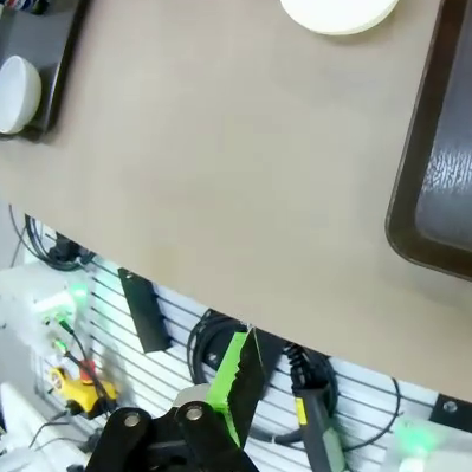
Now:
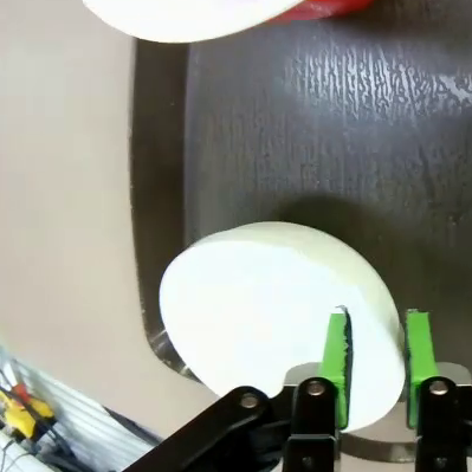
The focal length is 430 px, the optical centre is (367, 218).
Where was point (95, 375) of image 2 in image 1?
[274, 292]
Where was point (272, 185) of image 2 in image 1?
out of view
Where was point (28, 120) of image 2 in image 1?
[293, 67]
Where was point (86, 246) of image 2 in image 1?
[326, 166]
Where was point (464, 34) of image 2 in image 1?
out of view
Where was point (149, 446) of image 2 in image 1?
hidden
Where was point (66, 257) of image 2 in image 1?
[297, 175]
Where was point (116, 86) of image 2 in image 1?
[392, 57]
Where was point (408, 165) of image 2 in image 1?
out of view
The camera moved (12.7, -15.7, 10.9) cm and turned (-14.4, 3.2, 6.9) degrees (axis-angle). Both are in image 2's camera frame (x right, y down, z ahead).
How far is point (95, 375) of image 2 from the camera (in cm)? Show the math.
Same point in image 1: (274, 292)
Lens distortion: too large to triangulate
Depth ~ 30.6 cm
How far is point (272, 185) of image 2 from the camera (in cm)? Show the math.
Same point in image 1: out of view, so can't triangulate
Depth ~ 21.5 cm
